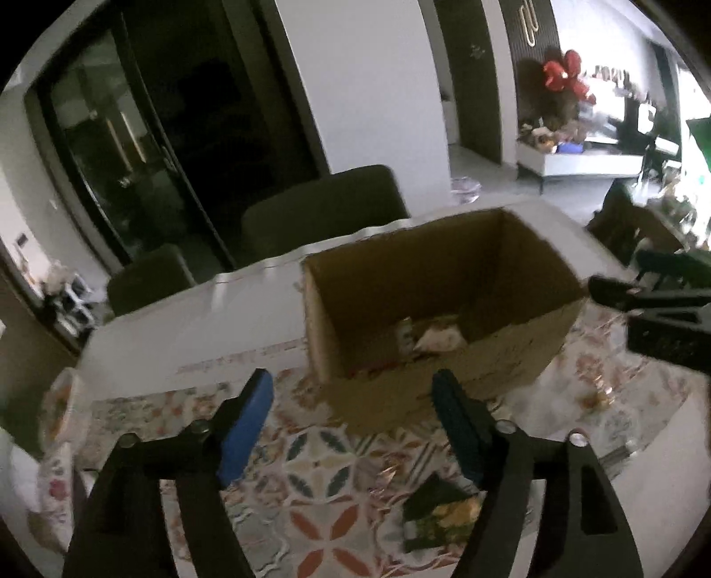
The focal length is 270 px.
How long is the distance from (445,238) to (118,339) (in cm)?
81.5

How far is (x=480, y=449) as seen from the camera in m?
0.066

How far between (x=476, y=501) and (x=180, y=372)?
0.486 metres

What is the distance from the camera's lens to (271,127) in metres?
1.121

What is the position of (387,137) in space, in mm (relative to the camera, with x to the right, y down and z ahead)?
(163, -757, 1088)

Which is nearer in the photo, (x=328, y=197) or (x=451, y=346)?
(x=451, y=346)

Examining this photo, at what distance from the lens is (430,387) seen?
7.80 inches

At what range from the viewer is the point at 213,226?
1395 mm

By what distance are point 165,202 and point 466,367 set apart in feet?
5.342

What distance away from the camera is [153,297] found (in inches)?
24.09

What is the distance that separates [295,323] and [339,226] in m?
0.257

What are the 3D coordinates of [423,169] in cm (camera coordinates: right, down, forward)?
(35.9, -66.6, 122.6)

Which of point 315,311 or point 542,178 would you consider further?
point 542,178

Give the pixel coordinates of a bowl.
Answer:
(58, 409)

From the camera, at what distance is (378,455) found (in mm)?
263

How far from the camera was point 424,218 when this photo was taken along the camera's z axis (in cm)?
53.9

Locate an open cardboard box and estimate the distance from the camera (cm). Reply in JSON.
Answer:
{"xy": [445, 276], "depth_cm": 31.0}

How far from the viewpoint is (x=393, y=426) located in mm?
265

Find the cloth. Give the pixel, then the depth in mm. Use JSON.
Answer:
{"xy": [320, 449], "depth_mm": 281}

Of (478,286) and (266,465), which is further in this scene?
(478,286)
